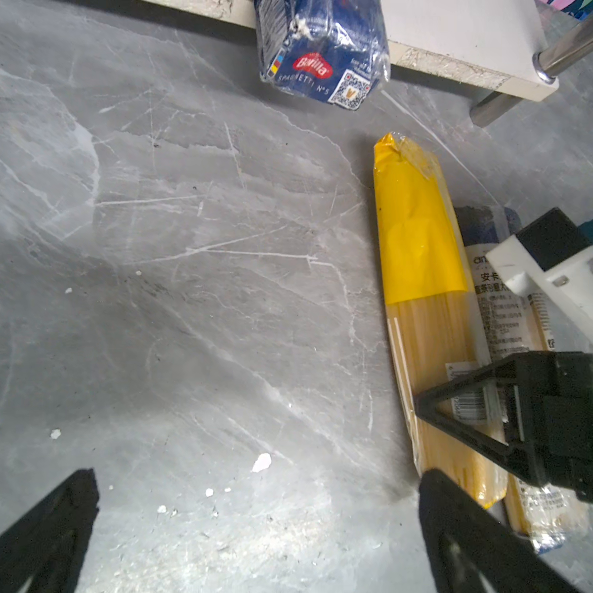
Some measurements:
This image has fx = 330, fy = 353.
From fingertips to the yellow bag at [416, 246], what's the distance?
1: 0.114 m 2: 0.223 m 3: 0.159 m 4: 0.312 m
2: 0.223 m
